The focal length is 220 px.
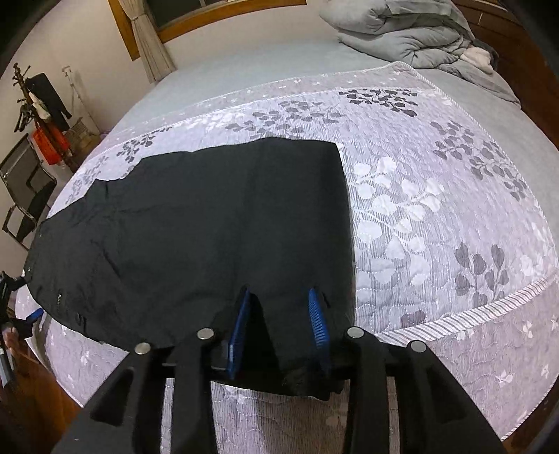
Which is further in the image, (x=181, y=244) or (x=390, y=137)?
(x=390, y=137)

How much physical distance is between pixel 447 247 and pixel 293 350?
0.532 feet

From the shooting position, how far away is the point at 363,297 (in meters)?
0.158

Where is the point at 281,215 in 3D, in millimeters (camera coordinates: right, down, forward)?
(2, -16, 157)

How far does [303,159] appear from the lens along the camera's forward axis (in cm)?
18.3

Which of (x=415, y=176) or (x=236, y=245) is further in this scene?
(x=415, y=176)

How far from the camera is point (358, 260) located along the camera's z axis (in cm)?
17.3

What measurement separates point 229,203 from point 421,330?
189 mm

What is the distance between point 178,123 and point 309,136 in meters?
0.386

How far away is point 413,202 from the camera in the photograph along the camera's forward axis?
185mm

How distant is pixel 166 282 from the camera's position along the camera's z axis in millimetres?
153

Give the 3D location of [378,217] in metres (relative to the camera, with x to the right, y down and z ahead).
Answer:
(0.094, -0.019, 0.186)

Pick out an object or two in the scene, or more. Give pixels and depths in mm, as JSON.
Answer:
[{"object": "flowery bed cover", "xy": [437, 217], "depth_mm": 170}]

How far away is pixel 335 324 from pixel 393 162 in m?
0.219

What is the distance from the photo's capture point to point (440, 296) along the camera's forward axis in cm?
14.0

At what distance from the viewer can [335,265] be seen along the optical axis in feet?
0.456

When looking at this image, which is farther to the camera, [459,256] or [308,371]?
[459,256]

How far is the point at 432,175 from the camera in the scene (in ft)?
0.650
